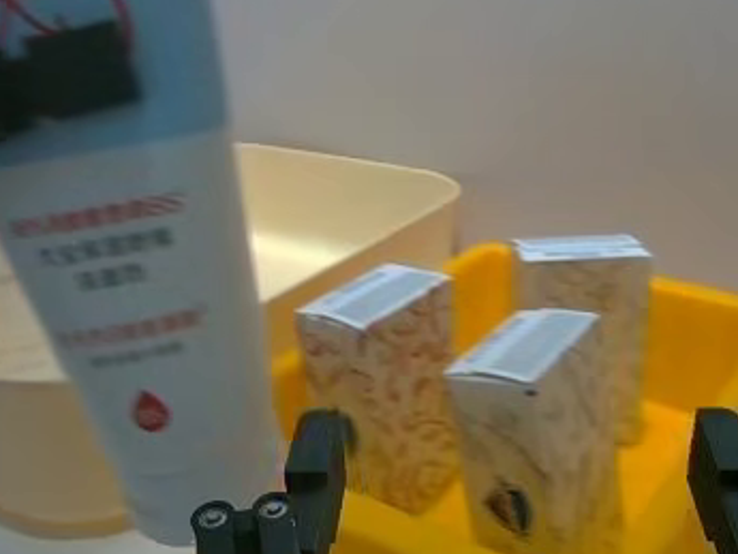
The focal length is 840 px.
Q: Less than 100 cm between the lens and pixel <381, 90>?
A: yes
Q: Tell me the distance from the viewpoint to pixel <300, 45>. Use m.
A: roughly 0.639 m
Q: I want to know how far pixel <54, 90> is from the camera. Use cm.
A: roughly 18.9 cm
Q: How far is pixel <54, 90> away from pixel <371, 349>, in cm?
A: roughly 16.3 cm
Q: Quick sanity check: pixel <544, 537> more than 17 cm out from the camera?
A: yes
